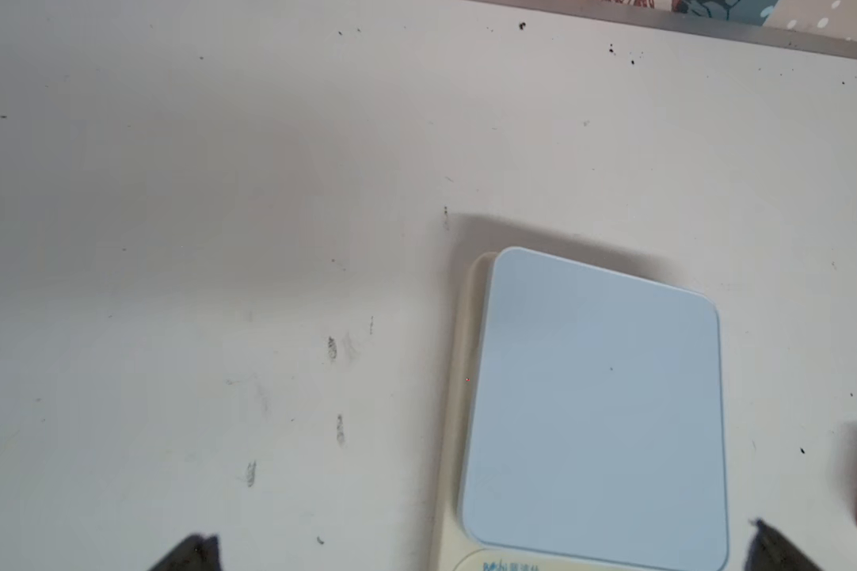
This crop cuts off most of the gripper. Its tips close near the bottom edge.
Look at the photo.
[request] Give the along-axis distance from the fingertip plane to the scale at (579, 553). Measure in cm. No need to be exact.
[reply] ~9cm.
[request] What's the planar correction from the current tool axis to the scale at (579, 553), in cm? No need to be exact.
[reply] 5cm right / 12cm down.
